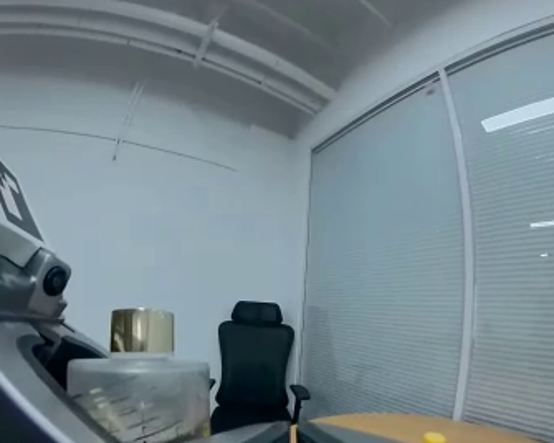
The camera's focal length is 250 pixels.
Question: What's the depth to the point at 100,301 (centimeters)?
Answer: 129 centimetres

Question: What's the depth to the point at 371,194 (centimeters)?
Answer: 138 centimetres

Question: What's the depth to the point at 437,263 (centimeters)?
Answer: 94 centimetres

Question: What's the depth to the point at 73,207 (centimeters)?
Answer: 138 centimetres

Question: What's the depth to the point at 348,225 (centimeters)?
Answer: 148 centimetres

